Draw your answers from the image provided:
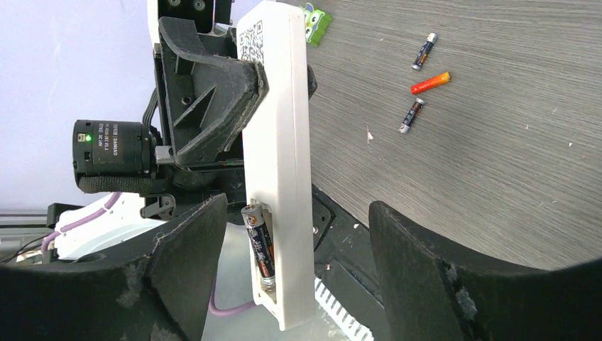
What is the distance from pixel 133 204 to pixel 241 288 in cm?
27.3

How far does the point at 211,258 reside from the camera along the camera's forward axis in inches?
4.91

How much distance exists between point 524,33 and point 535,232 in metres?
0.186

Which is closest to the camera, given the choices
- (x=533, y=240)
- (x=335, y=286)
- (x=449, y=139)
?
(x=533, y=240)

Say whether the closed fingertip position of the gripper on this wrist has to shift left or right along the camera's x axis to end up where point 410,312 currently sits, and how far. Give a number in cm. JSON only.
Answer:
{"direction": "right", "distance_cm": 3.6}

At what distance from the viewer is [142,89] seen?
0.572m

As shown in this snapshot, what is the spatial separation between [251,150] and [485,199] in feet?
0.826

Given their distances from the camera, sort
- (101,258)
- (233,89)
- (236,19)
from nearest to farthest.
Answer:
(101,258) → (233,89) → (236,19)

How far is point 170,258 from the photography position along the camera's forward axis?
3.39 inches

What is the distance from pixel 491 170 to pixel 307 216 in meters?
0.238

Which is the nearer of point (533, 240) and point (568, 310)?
point (568, 310)

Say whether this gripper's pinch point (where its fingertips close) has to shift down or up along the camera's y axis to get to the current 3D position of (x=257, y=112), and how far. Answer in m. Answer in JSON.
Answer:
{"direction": "up", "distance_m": 0.044}

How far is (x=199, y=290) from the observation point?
4.37 inches

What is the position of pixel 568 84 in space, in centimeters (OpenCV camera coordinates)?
(22.9, -7.5, 26.2)

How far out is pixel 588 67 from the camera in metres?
0.254

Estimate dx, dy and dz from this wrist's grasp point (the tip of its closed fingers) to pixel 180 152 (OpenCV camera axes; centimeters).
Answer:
(-6.5, -2.8, 2.2)

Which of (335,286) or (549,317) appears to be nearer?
(549,317)

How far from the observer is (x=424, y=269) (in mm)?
83

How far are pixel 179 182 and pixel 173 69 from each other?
0.126 m

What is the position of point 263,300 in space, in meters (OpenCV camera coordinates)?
(-0.021, 0.068, 0.161)

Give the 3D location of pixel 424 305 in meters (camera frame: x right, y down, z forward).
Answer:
(0.033, 0.036, 0.082)

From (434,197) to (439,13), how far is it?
0.210 meters

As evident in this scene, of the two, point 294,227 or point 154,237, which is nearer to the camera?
point 154,237

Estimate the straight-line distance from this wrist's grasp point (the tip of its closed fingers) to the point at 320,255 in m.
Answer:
0.291

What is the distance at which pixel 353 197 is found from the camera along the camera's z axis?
1.318 feet

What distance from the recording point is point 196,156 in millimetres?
175

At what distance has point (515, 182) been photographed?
0.918ft
